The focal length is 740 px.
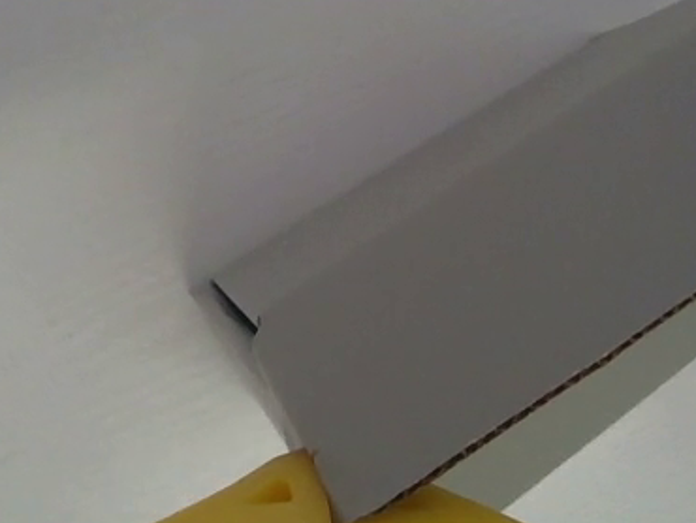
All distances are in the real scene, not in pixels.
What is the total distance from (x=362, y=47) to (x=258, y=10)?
0.104ft

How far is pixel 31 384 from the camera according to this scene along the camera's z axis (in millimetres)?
193

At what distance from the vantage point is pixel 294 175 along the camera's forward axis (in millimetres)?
209

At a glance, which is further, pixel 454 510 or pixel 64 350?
pixel 64 350

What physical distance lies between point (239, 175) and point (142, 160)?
0.089 feet

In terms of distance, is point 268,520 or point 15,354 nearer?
point 268,520

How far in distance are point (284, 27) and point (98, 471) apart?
0.133 m

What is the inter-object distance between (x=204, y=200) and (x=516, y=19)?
0.110m

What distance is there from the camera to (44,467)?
197mm

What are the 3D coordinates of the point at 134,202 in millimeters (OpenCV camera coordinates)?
(-58, -16, 196)

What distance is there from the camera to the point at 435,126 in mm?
221

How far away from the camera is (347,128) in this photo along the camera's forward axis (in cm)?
21.3

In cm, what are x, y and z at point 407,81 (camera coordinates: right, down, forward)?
(1.7, -5.3, 21.7)

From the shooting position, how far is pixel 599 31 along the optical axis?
0.772 ft

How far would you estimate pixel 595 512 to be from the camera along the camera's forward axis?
0.254 meters

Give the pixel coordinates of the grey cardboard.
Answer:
[597, 266]

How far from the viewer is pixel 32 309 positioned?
191 mm

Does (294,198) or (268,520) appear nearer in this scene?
(268,520)
